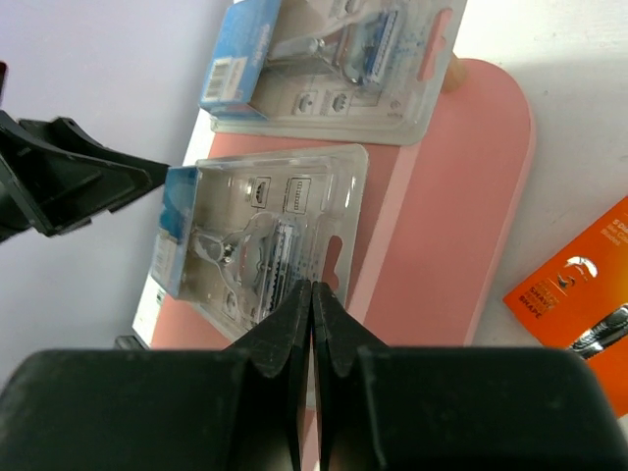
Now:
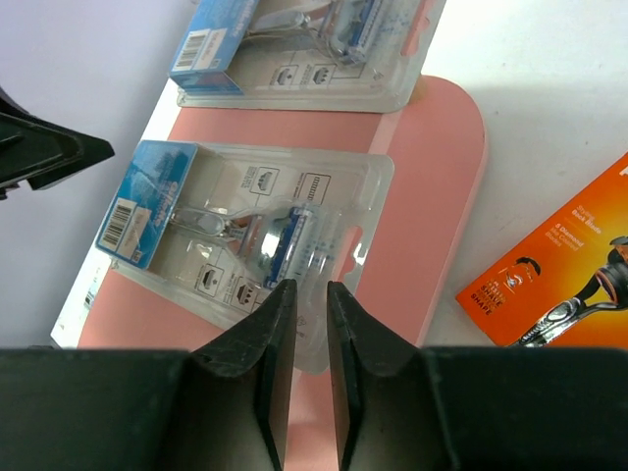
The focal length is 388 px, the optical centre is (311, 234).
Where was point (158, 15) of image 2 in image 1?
[193, 15]
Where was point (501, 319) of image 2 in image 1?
[552, 323]
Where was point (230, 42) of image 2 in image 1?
[250, 72]
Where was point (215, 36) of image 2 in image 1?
[237, 65]
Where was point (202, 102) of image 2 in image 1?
[233, 128]
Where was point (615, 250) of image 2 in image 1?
out of view
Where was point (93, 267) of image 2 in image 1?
hidden
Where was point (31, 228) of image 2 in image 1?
[105, 234]
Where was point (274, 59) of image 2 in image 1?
[294, 83]
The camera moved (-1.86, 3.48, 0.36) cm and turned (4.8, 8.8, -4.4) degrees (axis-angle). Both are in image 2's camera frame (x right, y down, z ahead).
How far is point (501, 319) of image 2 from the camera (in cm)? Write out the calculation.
Same point in image 1: (552, 323)
Lens distortion: small
Without the rotation = (552, 323) rotated by (-4.8, -8.8, 4.4) degrees = (473, 365)
Parallax in y = 365 − 319 = 46 px
Pixels from centre = 365 − 234 = 131 px
Depth = (focal length × move down − pixels from centre × move ahead) ÷ parallax = (388 × 3.48 − 131 × 0.36) ÷ 46 = (1350.24 − 47.16) ÷ 46 = 1303.08 ÷ 46 = 28.3 cm
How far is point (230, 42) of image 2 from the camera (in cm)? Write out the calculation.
Same point in image 1: (250, 72)
Lens distortion: small
Without the rotation = (250, 72) rotated by (-4.8, -8.8, 4.4) degrees = (202, 98)
Parallax in y = 98 − 42 = 56 px
Pixels from centre = 98 − 234 = -136 px
Depth = (focal length × move down − pixels from centre × move ahead) ÷ parallax = (388 × 3.48 − (-136) × 0.36) ÷ 56 = (1350.24 − (-48.96)) ÷ 56 = 1399.2 ÷ 56 = 25.0 cm
